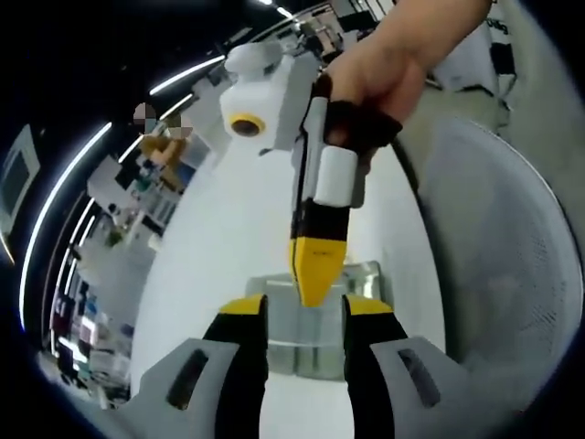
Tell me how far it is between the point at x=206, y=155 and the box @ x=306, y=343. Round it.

155 cm.

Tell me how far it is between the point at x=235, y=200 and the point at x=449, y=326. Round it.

67 cm.

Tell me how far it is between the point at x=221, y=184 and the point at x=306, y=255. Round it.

80 cm.

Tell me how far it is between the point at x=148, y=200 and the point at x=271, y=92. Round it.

307 cm.

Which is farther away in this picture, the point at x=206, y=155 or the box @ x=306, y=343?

The point at x=206, y=155.

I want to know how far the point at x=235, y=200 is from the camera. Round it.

64 cm.

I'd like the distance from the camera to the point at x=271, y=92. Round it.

11 cm.

